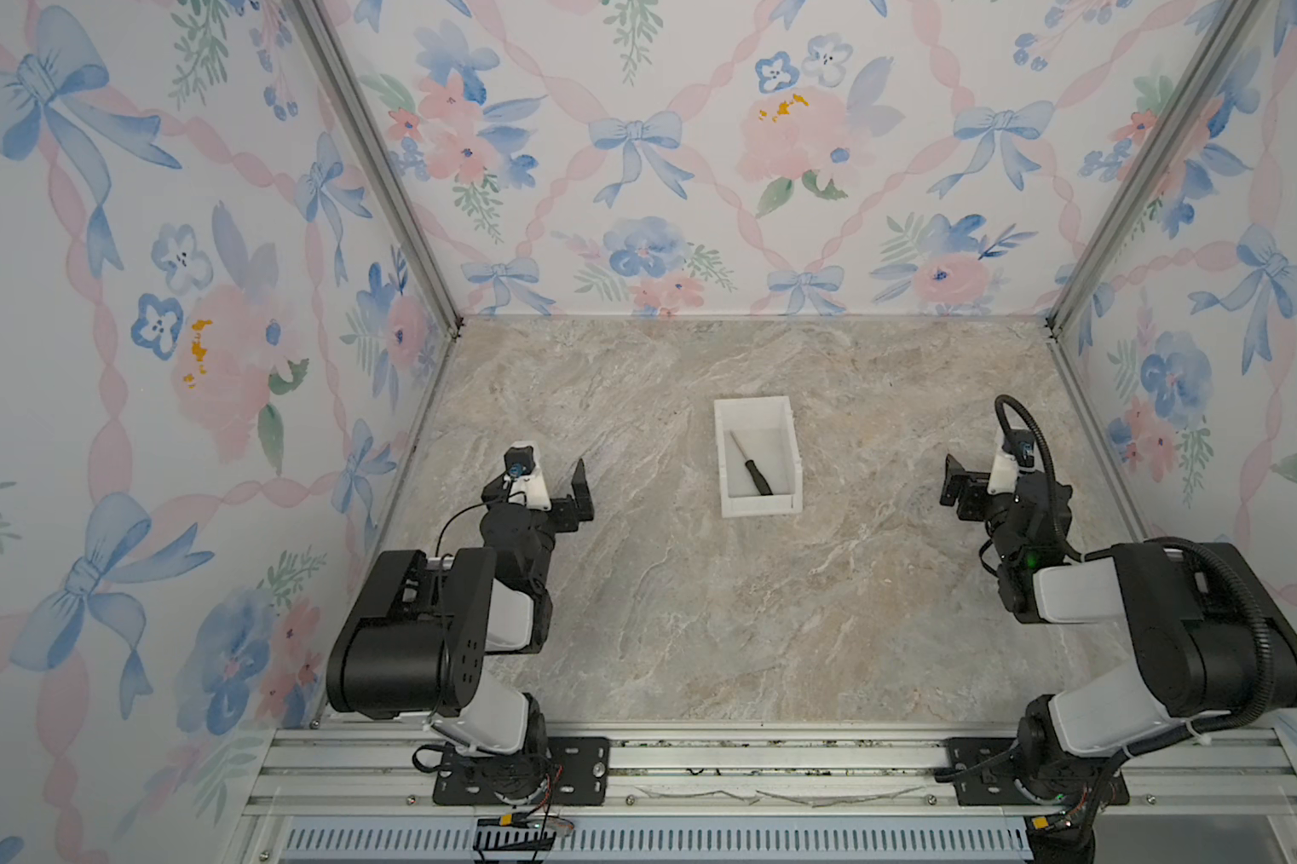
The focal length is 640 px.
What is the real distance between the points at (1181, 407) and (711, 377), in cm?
72.7
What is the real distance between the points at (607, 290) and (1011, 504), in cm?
79.4
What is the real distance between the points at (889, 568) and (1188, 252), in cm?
63.4
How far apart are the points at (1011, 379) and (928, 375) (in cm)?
14.8
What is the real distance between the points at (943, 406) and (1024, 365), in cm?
19.1
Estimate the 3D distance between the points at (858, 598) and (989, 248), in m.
0.664
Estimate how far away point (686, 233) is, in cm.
111.8
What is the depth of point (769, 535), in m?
0.954
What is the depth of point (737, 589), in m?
0.900
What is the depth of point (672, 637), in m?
0.858
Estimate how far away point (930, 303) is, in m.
1.241
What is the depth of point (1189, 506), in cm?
92.6
